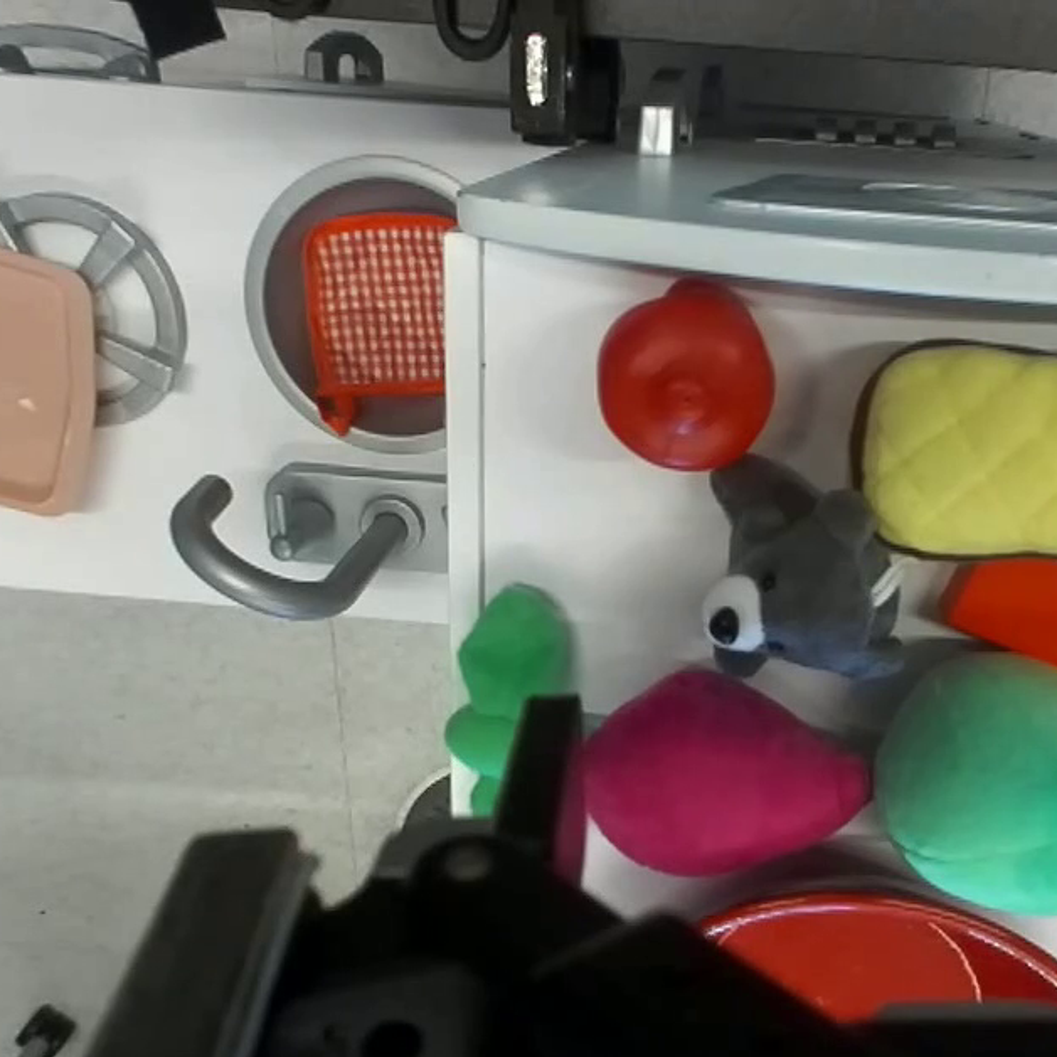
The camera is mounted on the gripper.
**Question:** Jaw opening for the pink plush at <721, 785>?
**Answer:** 5.9 cm

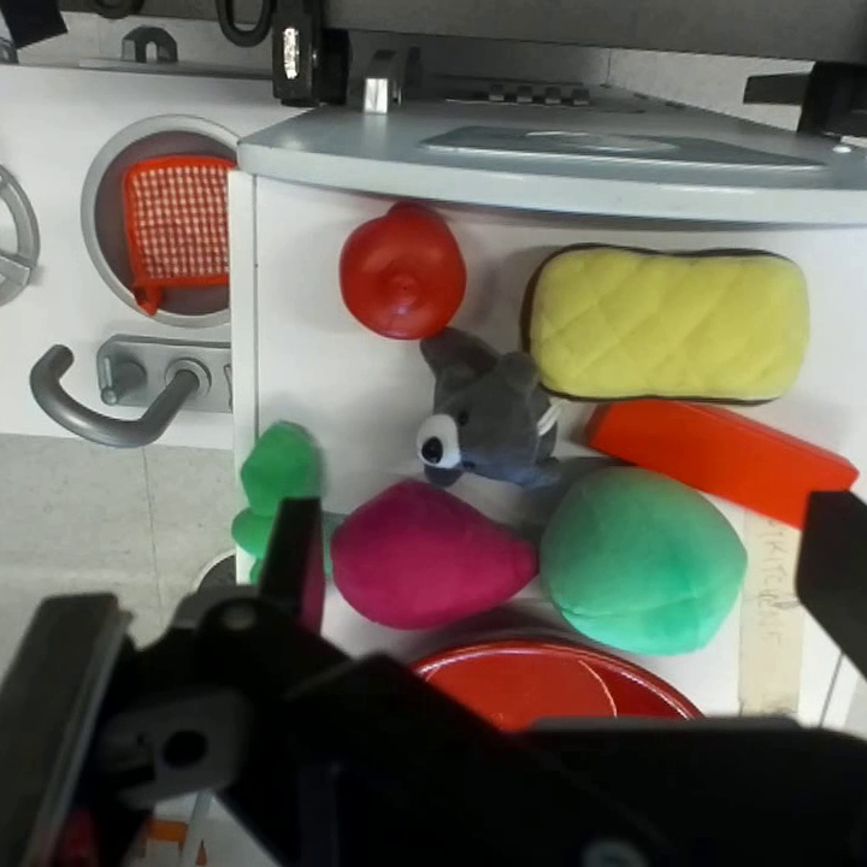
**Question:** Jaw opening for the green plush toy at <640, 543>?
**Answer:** 6.4 cm

